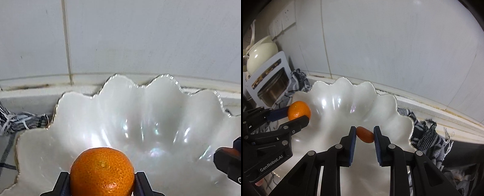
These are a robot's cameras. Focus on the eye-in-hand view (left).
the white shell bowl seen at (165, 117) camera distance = 9.0 in.
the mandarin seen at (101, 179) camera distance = 3.7 in.
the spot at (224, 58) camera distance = 9.1 in.
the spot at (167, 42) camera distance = 8.5 in.
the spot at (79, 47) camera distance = 8.2 in.
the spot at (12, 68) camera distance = 8.3 in.
